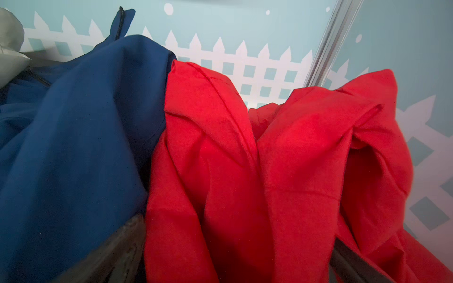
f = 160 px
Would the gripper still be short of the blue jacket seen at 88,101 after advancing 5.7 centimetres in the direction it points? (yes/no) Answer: no
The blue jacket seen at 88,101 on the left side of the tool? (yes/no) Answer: yes
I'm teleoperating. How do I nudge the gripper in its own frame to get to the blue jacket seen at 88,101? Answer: left by 8.8 centimetres, up by 6.1 centimetres and forward by 3.8 centimetres
